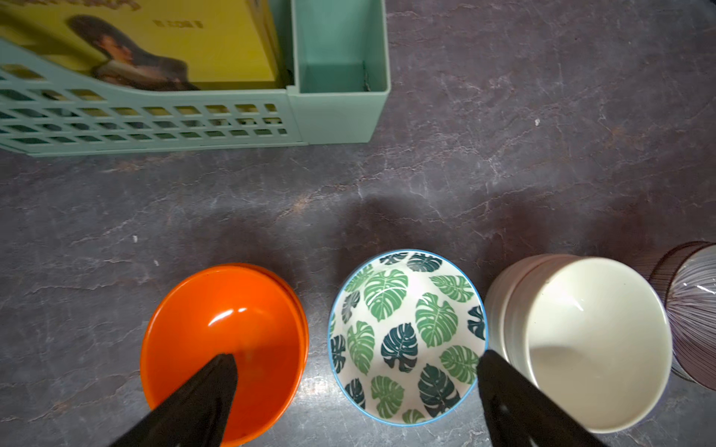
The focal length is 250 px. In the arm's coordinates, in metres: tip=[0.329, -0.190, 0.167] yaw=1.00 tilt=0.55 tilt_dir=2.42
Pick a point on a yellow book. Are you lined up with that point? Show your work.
Yellow book: pixel (140, 44)
Where the gripper would land: (344, 303)
Error right in the picture ≈ -0.118 m
Error up in the picture ≈ 0.148 m
Picture right, in the arm's axes = (cos(yaw), sin(yaw)) = (cos(1.00), sin(1.00)) = (0.540, 0.841)
Picture up, in the arm's axes = (-sin(yaw), cos(yaw)) = (-0.841, 0.540)
Move = error right · picture right + error up · picture up = -0.118 · (0.540, 0.841) + 0.148 · (-0.841, 0.540) = (-0.188, -0.019) m
New position = tip + move = (0.329, -0.190) + (-0.188, -0.019) = (0.141, -0.209) m
Length of the move = √((-0.188)² + (-0.019)²) = 0.189 m
Lined up (within 0.02 m)? 0.189 ≥ 0.02, so no
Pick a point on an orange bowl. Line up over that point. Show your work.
Orange bowl: pixel (232, 309)
Where the gripper would land: (344, 303)
Error right in the picture ≈ -0.093 m
Error up in the picture ≈ -0.010 m
Picture right, in the arm's axes = (cos(yaw), sin(yaw)) = (cos(1.00), sin(1.00)) = (0.540, 0.841)
Picture up, in the arm's axes = (-sin(yaw), cos(yaw)) = (-0.841, 0.540)
Move = error right · picture right + error up · picture up = -0.093 · (0.540, 0.841) + (-0.010) · (-0.841, 0.540) = (-0.042, -0.084) m
New position = tip + move = (0.329, -0.190) + (-0.042, -0.084) = (0.287, -0.274) m
Length of the move = √((-0.042)² + (-0.084)²) = 0.094 m
Lined up to begin with (within 0.02 m)? 0.094 ≥ 0.02, so no
